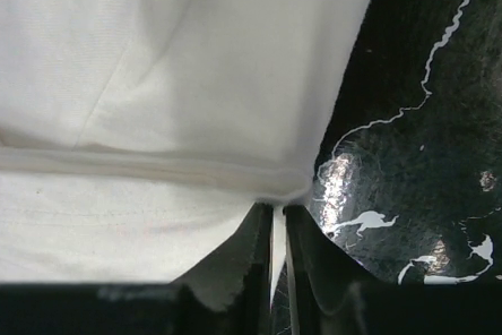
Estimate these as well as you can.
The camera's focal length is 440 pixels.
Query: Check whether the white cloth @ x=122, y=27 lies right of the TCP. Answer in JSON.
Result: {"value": false}
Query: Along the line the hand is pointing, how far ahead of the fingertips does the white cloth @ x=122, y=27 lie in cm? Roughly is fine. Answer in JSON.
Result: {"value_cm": 2}
